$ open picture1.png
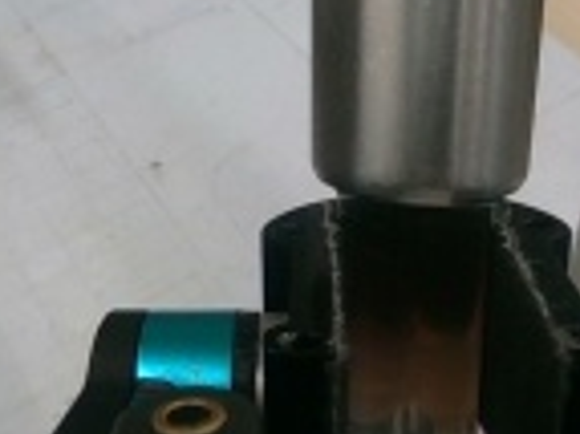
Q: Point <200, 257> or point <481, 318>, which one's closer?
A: Point <481, 318>, I think.
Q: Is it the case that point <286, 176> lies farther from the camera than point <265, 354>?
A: yes
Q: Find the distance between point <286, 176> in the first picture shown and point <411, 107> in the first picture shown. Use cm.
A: I'd say 38.9cm.
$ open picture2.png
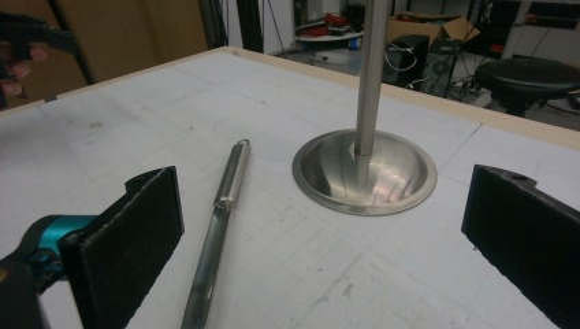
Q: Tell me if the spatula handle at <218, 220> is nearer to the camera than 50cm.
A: yes
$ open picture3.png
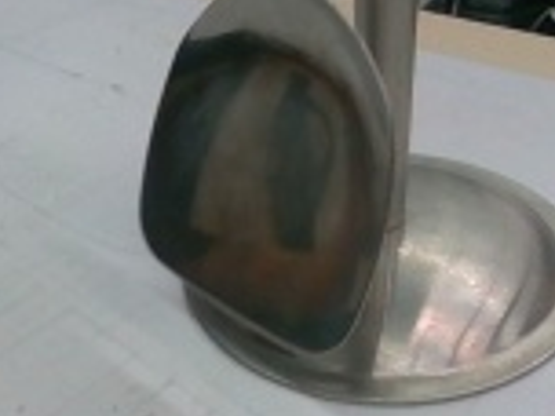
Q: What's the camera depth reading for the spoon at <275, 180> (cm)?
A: 22.3cm, roughly.
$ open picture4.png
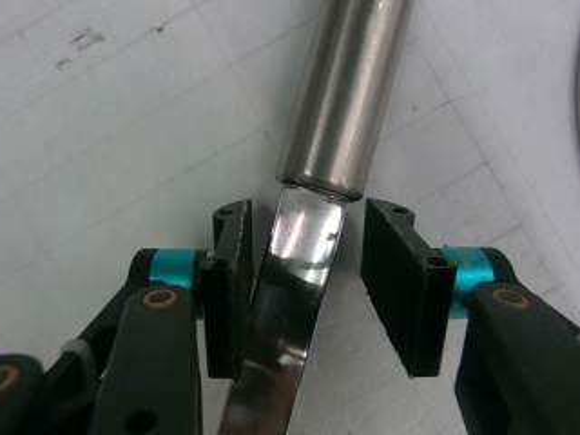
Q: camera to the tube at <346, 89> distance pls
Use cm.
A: Around 9.4cm.
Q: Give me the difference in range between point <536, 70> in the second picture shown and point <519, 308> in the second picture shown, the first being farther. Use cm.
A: Roughly 82.2cm.
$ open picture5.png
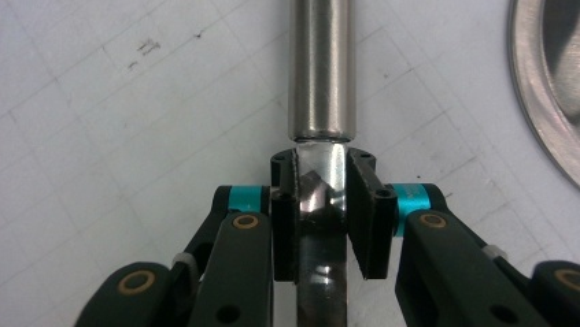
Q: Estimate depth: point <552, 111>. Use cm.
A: Depth: 10.1cm.
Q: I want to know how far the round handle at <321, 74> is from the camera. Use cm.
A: Roughly 9.7cm.
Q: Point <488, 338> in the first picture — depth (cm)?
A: 9.1cm or so.
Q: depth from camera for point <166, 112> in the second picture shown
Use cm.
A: It's roughly 45.9cm from the lens.
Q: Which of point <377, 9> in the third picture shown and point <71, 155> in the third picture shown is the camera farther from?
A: That's point <71, 155> in the third picture shown.
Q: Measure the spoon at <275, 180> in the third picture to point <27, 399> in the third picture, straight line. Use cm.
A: I'd say 11.3cm.
